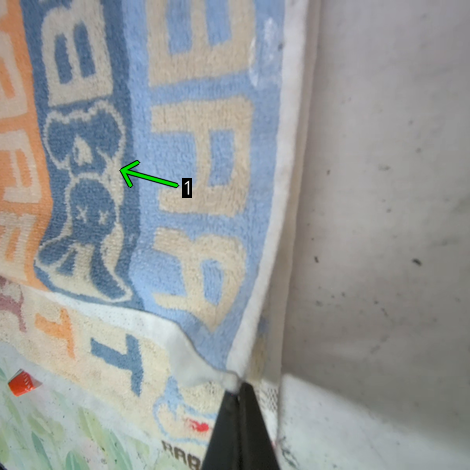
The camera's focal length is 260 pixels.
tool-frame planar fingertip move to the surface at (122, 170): 4 centimeters to the left, 7 centimeters up
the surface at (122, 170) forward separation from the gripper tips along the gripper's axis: 4 centimeters
